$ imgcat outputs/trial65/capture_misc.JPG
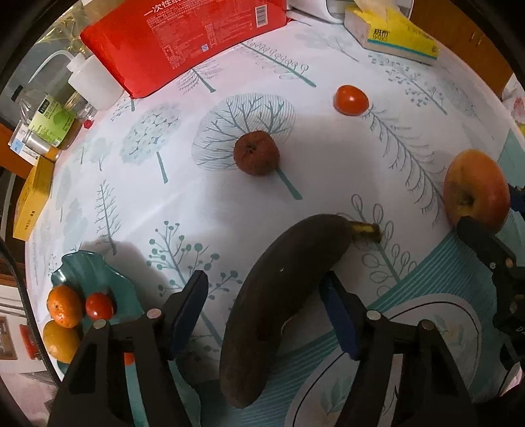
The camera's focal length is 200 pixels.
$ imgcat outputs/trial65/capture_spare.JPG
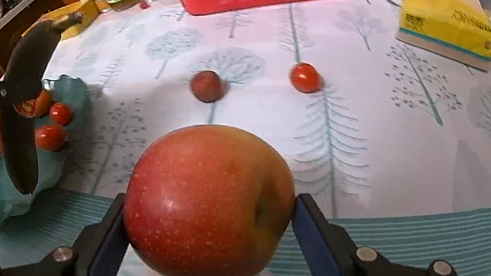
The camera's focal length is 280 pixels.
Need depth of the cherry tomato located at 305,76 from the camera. 25.4 cm
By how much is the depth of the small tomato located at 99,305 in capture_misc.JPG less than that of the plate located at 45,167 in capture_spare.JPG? 15.7 cm
